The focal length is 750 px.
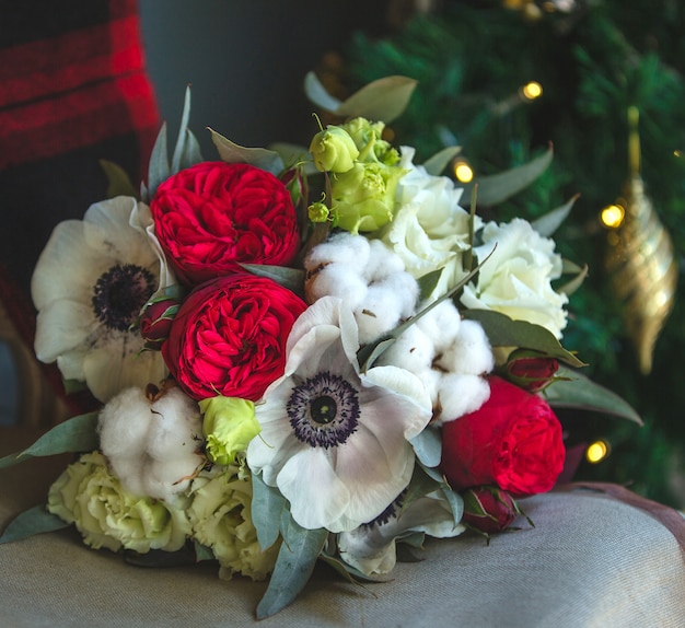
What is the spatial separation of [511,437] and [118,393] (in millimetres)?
282

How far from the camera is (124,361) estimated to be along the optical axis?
55 cm

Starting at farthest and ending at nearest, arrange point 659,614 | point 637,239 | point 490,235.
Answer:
point 637,239 → point 490,235 → point 659,614

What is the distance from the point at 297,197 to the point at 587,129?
0.56 meters

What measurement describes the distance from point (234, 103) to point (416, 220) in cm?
56

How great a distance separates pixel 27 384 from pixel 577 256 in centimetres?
67

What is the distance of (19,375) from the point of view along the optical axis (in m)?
0.90

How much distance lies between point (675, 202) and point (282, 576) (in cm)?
62

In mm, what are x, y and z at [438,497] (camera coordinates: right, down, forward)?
(65, 125, 511)

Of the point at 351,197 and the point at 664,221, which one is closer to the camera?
the point at 351,197

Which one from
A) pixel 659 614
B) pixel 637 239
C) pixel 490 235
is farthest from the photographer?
pixel 637 239

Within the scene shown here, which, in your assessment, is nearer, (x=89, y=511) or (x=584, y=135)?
(x=89, y=511)

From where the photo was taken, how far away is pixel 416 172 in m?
0.57

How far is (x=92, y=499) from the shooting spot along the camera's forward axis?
0.52 m

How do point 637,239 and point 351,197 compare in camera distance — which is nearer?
point 351,197

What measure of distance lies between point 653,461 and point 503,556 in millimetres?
546

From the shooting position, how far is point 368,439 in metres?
0.51

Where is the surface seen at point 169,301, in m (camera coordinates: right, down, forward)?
(-0.12, -0.01, 0.51)

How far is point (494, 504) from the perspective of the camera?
1.71ft

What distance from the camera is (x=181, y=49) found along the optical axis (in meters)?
1.06

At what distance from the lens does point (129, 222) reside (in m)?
0.55

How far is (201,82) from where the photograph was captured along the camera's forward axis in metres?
1.05

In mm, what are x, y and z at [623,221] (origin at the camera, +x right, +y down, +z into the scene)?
(309, -102, 826)
